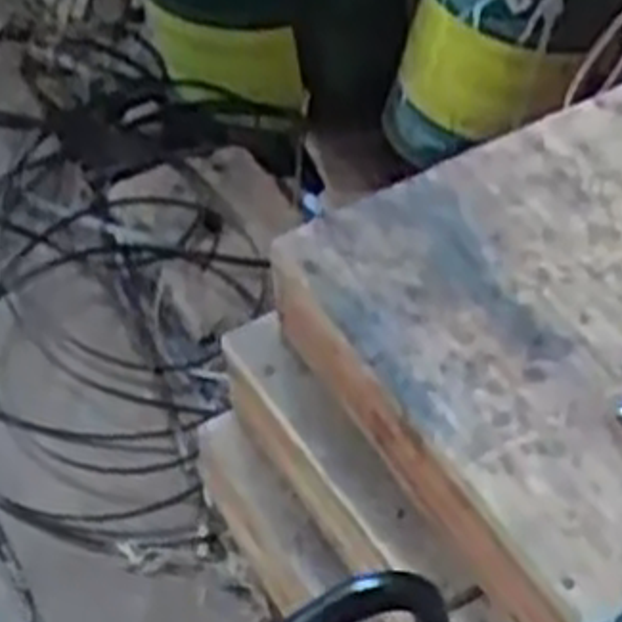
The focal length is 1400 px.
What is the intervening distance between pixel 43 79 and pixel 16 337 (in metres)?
0.501

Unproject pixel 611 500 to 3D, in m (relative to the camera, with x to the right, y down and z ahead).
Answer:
(0.134, 0.085, 0.620)

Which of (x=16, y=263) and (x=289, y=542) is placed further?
(x=16, y=263)

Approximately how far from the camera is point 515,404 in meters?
0.654

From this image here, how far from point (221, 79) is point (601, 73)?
1.337ft

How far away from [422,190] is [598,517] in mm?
215

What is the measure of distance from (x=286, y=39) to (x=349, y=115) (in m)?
0.150

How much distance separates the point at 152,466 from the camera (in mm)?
1033

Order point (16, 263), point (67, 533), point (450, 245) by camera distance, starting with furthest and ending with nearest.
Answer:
point (16, 263) > point (67, 533) > point (450, 245)

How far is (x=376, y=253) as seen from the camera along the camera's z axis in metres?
0.713

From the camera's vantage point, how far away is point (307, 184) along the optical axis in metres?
1.354

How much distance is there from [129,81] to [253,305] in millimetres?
465

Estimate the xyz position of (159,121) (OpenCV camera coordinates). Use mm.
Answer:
(-147, -183, 1385)

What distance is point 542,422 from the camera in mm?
646

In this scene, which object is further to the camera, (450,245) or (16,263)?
(16,263)

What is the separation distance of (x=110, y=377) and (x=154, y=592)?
19.5 cm

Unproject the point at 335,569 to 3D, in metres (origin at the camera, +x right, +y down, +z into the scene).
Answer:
(0.013, 0.137, 0.738)

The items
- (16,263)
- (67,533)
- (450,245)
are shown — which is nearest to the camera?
(450,245)

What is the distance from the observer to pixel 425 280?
0.704 meters

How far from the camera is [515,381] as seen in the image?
26.33 inches

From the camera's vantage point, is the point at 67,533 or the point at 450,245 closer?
the point at 450,245

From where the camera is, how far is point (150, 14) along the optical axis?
1.494 meters

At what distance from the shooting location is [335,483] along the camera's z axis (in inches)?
28.46
